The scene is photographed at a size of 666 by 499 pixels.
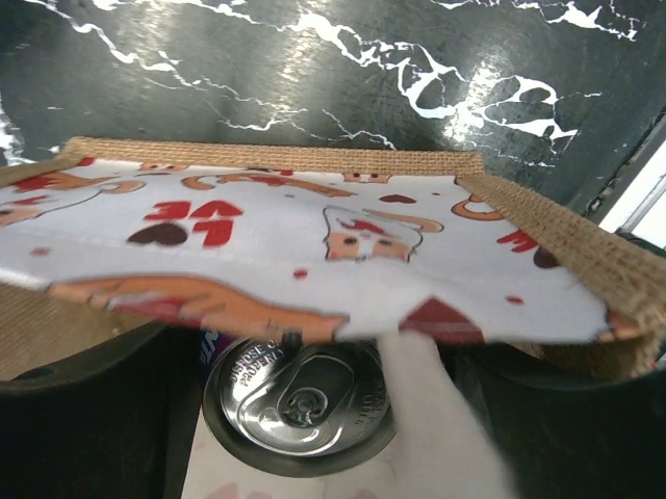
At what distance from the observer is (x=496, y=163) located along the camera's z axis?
211mm

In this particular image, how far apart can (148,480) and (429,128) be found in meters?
0.19

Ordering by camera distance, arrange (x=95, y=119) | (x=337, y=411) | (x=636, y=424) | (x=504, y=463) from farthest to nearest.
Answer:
(x=95, y=119)
(x=337, y=411)
(x=504, y=463)
(x=636, y=424)

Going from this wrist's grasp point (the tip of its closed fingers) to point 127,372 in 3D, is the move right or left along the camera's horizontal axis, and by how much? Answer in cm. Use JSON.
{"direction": "left", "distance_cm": 3.3}

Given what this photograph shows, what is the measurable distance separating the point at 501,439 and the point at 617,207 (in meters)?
0.20

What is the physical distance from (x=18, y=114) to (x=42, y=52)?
3.7 cm

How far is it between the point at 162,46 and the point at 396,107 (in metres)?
0.12

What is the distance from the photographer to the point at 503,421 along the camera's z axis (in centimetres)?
7.0

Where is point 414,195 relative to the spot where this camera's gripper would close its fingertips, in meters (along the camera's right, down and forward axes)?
(0.042, -0.041, 0.024)

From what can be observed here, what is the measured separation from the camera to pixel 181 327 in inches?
4.35

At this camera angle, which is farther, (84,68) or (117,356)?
(84,68)

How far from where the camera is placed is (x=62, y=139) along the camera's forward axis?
8.69 inches

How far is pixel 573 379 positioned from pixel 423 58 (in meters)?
0.17

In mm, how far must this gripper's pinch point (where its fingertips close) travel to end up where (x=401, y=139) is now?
105

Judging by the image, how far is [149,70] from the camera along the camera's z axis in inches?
8.05

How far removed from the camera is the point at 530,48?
0.624 ft

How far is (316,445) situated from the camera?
11.3 centimetres

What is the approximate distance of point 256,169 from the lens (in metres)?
0.20

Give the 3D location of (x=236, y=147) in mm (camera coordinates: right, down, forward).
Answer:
(-50, -54, 209)

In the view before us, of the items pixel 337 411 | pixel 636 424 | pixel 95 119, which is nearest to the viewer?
pixel 636 424

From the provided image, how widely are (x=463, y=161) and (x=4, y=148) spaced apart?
0.25 meters

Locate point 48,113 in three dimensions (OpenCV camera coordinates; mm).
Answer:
(-152, -75, 216)

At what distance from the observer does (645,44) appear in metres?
0.19

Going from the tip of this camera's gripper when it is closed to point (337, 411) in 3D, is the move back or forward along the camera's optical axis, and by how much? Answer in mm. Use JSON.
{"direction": "back", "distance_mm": 38}

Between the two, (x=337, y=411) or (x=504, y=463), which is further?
(x=337, y=411)

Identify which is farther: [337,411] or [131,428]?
[337,411]

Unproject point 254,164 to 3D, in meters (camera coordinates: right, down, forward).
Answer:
(-0.040, -0.044, 0.205)
